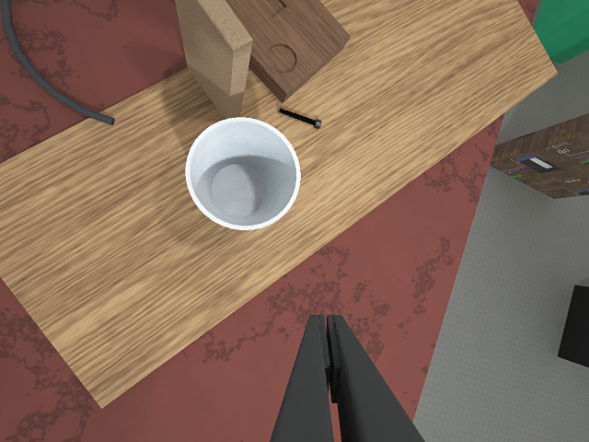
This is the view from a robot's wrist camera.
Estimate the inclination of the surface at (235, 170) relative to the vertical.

90 degrees

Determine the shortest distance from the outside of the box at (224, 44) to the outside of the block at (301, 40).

3.2 cm

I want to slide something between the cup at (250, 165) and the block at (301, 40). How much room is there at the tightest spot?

6.9 cm

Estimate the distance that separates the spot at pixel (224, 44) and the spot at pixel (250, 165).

12.2 cm

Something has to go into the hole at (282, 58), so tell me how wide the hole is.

2.9 cm

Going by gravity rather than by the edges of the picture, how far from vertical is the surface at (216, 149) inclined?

9 degrees

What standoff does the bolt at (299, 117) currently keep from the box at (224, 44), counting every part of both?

3.8 cm

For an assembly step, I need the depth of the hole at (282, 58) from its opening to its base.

0.4 cm

